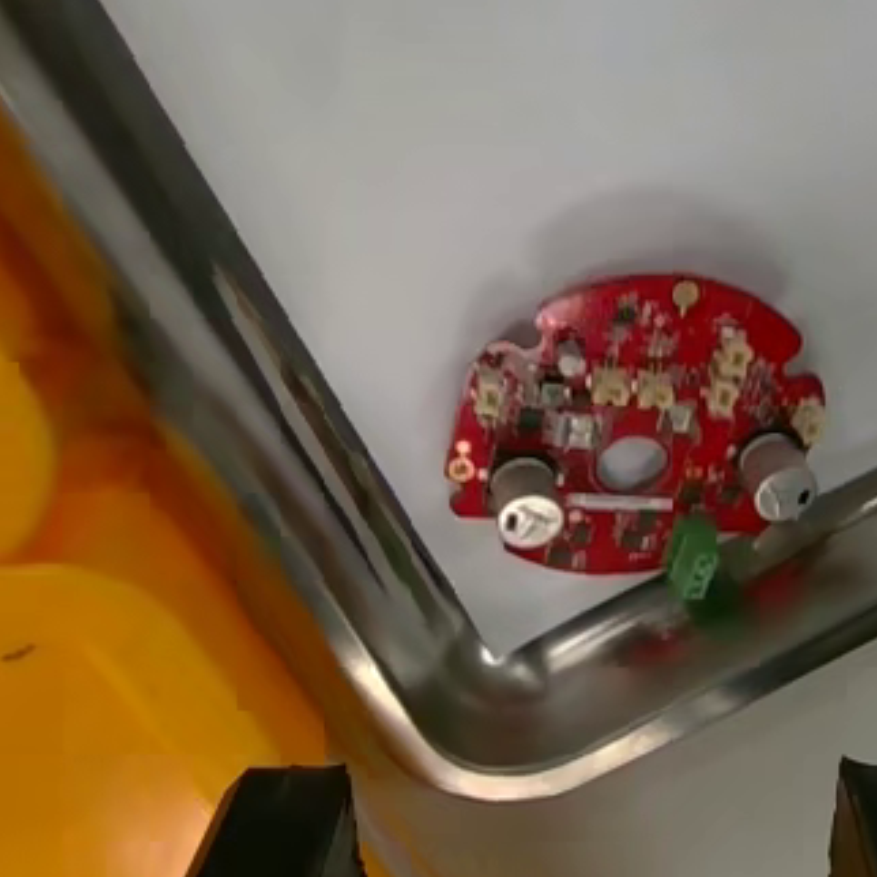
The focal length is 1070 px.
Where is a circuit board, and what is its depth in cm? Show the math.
Pixel: (633, 420)
Opposite edges: (456, 424), (823, 424)
Size in pixels = 823 − 456 = 367 px
Physical size ≈ 9.0 cm
Depth = focal length × physical size ÷ size in pixels = 1070 × 9.0 ÷ 367 = 26.2 cm
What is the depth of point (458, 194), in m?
0.241
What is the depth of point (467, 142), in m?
0.238
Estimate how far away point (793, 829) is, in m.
0.333
